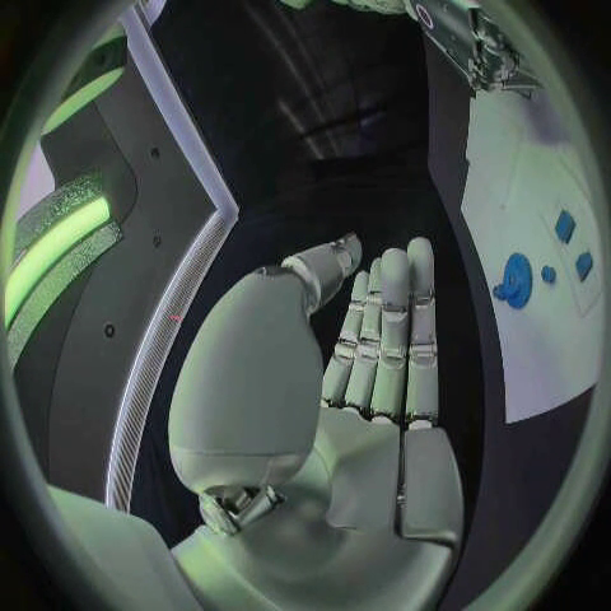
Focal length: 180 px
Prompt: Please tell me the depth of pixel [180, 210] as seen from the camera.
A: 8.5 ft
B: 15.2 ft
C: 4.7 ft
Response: C

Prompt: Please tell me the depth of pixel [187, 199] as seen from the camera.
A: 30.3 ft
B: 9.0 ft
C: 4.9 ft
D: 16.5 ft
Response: C

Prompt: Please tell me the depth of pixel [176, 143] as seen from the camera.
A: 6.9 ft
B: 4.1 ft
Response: B

